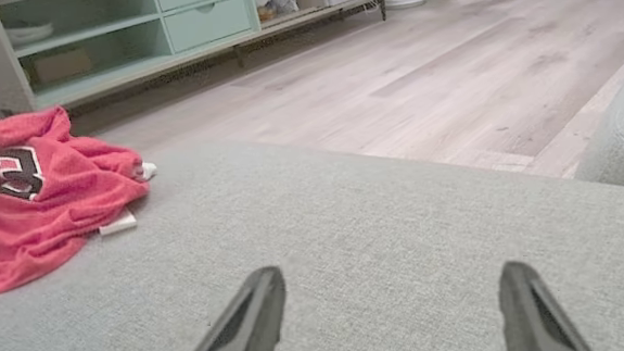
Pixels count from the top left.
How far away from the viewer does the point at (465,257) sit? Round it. 0.28 m
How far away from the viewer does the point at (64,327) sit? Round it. 0.30 m
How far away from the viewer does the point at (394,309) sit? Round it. 0.25 m
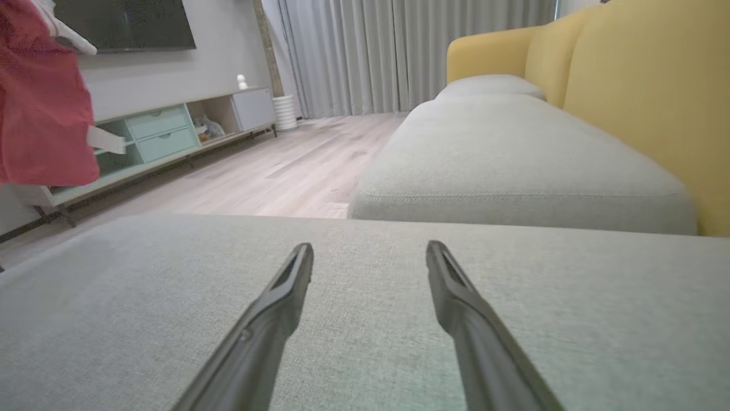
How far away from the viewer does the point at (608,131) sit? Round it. 0.75 m
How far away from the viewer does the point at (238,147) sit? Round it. 2.75 m
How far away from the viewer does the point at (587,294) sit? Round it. 0.19 m
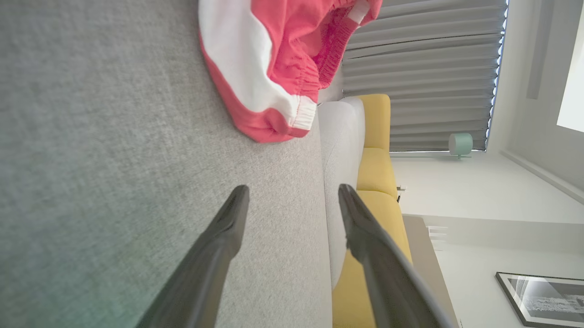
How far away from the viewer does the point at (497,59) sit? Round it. 2.79 m
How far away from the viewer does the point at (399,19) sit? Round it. 2.93 m
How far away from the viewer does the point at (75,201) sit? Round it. 0.07 m
